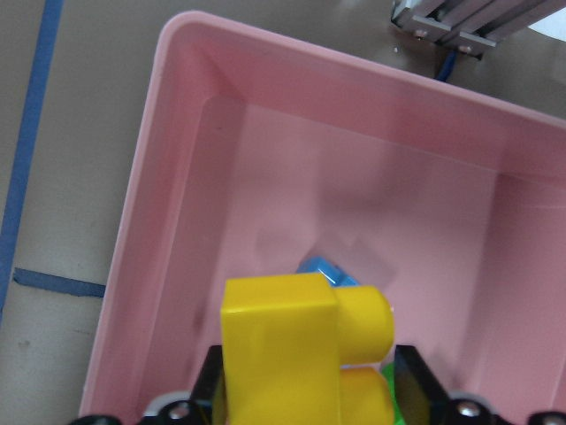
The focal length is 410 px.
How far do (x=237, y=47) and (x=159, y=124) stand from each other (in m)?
0.05

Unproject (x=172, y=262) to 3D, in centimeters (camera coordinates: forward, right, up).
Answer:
(26.3, -7.4, -3.3)

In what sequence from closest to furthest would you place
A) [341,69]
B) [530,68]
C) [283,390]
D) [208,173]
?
[283,390] < [341,69] < [208,173] < [530,68]

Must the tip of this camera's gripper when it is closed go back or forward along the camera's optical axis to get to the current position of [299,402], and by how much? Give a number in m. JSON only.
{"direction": "back", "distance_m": 0.020}

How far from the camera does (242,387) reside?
137mm

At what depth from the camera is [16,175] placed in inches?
9.89

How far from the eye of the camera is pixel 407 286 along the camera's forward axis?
284 mm

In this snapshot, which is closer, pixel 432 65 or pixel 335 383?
pixel 335 383

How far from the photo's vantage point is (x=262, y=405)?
13.9 centimetres

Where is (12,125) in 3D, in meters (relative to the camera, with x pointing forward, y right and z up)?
(0.248, -0.167, 0.053)

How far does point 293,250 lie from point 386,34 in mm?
154

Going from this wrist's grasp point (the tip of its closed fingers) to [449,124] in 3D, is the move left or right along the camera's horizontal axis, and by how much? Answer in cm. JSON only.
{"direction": "right", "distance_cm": 7.1}

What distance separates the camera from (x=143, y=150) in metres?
0.16

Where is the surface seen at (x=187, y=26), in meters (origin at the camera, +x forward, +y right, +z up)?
(0.161, -0.039, 0.073)

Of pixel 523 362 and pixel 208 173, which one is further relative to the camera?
pixel 523 362

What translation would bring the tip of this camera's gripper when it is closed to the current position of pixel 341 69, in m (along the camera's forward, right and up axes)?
(0.011, 0.011, 0.118)

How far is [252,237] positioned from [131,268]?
97 mm

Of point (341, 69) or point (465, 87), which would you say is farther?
point (465, 87)

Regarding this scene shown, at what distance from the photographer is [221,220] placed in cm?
26.5

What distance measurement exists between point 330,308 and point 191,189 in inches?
5.90

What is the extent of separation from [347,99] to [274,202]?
0.286 feet

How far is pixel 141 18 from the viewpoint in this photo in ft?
0.82

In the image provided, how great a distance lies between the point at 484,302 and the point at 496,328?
0.02 m

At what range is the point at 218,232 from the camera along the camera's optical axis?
0.27 metres

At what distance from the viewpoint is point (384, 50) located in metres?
0.27

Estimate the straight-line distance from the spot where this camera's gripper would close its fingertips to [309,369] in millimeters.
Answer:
20

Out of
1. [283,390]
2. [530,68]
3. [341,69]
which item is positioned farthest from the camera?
[530,68]
